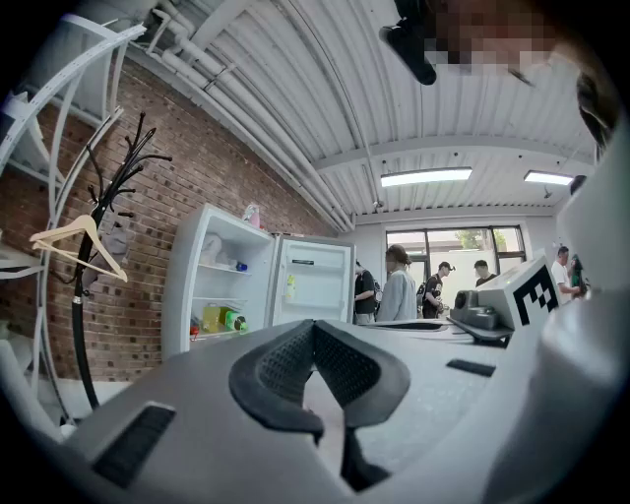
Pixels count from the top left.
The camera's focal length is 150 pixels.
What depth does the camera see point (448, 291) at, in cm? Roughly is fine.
220 centimeters.

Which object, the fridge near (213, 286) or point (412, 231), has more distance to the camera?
Point (412, 231).

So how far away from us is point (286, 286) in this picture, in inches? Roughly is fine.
31 inches.

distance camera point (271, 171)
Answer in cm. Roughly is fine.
169 centimeters.

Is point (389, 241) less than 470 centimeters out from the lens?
Yep.

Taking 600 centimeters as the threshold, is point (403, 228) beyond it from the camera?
Nope.

